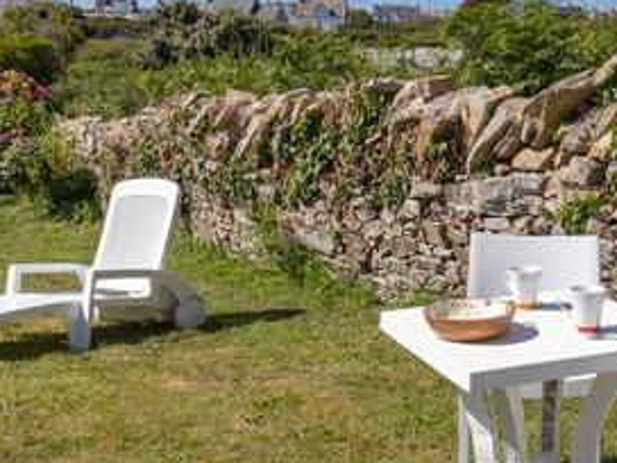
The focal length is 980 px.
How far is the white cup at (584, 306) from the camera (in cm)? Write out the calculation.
Endpoints: (587, 284), (587, 334)
Actual span ~ 15.1 cm
Span in the image = 334 - 284 = 50 px
Depth = focal length * actual span / span in the image = 980 * 15.1 / 50 = 296.0 cm
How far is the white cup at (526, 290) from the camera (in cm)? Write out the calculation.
Endpoints: (523, 264), (523, 309)
Actual span ~ 15.2 cm
Span in the image = 309 - 264 = 45 px
Depth = focal length * actual span / span in the image = 980 * 15.2 / 45 = 331.0 cm
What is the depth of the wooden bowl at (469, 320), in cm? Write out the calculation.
Endpoints: (425, 320), (513, 320)
Actual span ~ 26.5 cm
Span in the image = 513 - 425 = 88 px
Depth = focal length * actual span / span in the image = 980 * 26.5 / 88 = 295.1 cm
